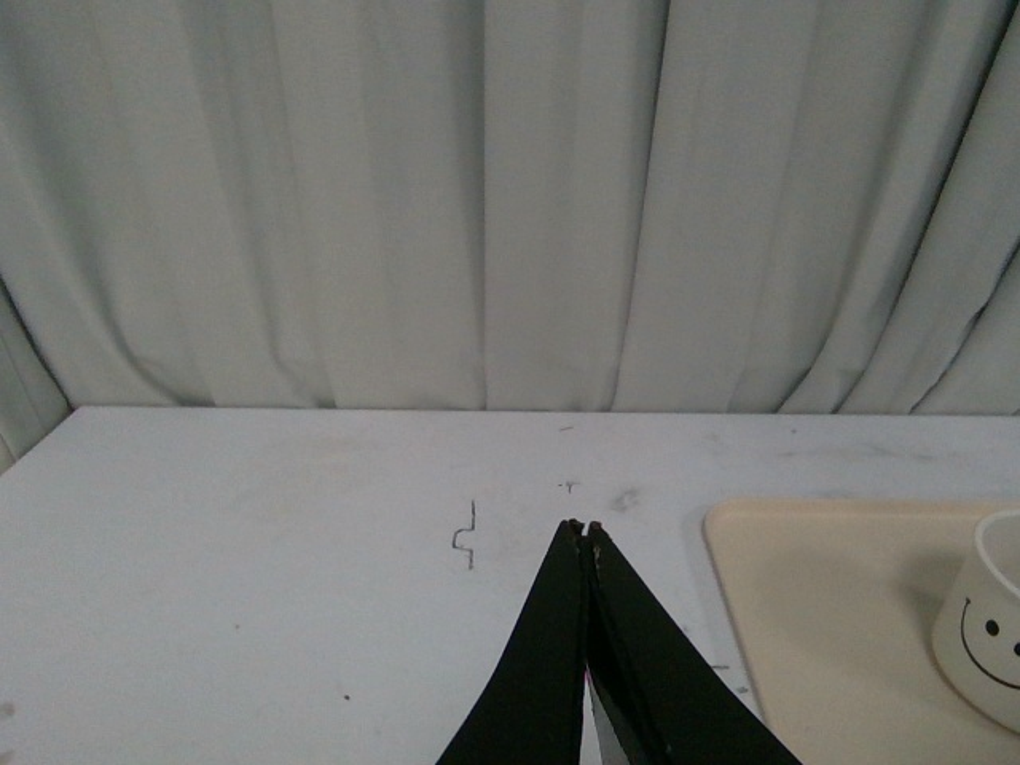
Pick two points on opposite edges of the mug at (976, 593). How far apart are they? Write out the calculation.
Physical size ≈ 9.7 cm
Edges: (976, 526), (976, 708)
Size in the image = 708 - 526 = 182 px
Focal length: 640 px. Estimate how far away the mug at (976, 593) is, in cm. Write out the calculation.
Depth = focal length · physical size / size in the image = 640 · 9.7 / 182 = 34.1 cm
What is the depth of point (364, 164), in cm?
45.5
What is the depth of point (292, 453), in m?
0.553
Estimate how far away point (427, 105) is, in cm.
43.5
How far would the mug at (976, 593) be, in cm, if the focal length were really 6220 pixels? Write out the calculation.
Depth = focal length · physical size / size in the image = 6220 · 9.7 / 182 = 331.5 cm
